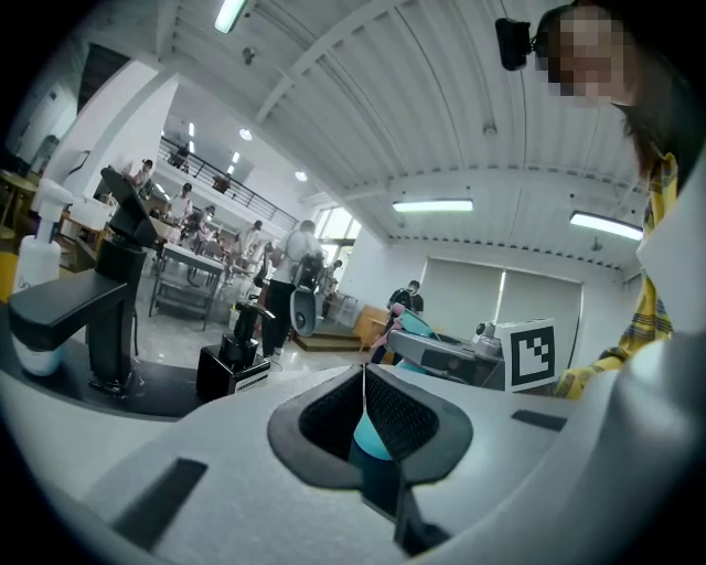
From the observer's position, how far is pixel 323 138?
76.40 inches

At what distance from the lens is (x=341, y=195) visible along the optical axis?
2.93m

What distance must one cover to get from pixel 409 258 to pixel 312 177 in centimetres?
276.6

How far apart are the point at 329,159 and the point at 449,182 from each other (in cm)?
187.7

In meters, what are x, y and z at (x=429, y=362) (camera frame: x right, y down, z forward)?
(0.081, 0.090, 0.167)

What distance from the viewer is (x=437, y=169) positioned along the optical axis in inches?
73.62

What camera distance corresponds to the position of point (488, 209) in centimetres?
211.0

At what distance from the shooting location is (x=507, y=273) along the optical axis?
9.038 ft

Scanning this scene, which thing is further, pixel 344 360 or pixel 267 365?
pixel 344 360

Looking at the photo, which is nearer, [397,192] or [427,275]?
[397,192]

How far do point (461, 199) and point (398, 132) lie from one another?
1143 mm

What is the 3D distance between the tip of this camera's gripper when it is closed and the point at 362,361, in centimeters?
300.6

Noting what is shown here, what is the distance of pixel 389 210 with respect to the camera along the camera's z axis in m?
3.25

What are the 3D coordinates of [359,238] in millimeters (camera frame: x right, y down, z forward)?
(72, -1299, 4958)

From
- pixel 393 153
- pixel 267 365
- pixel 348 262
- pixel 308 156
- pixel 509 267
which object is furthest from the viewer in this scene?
pixel 348 262

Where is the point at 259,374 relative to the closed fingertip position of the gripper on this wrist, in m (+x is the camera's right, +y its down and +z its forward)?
(-0.134, 0.068, 0.074)

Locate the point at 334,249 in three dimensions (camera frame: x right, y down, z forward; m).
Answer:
(-0.686, -0.997, 5.144)

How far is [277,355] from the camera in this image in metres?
1.83

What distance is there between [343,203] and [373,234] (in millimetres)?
1109

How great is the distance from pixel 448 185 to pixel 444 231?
1482 mm

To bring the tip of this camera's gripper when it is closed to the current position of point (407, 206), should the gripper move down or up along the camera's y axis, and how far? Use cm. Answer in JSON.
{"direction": "up", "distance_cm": 118.8}

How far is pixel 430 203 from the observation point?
2.09 meters

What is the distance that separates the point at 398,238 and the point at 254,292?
11.937ft

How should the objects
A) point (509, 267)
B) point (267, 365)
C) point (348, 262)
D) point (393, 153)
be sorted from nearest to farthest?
point (267, 365)
point (393, 153)
point (509, 267)
point (348, 262)

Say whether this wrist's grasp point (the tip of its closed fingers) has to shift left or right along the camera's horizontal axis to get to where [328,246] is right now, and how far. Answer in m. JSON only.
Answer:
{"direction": "left", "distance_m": 0.943}

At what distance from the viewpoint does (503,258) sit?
2752 mm

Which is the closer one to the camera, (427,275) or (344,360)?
(344,360)
